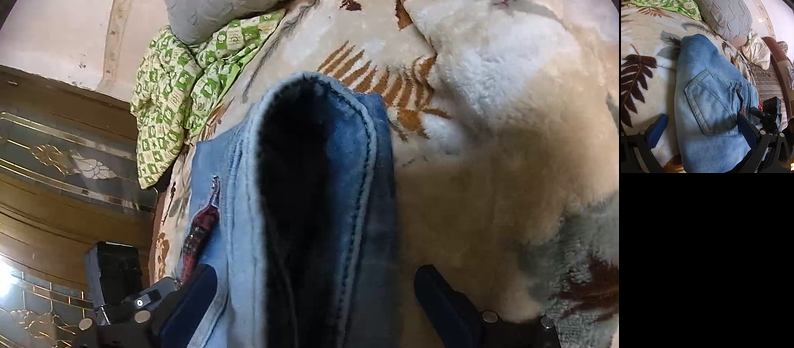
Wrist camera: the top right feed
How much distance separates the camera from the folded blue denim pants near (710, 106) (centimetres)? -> The depth is 9.9 cm.
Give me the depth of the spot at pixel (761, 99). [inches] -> About 21.4 in from the camera.
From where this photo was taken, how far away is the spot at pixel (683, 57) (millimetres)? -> It's roughly 119 mm from the lens.
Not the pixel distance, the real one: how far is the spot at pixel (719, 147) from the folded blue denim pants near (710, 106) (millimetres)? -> approx 55 mm
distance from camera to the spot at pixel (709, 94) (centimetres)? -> That's 10.5 cm.
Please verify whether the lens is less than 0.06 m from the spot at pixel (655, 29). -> No.
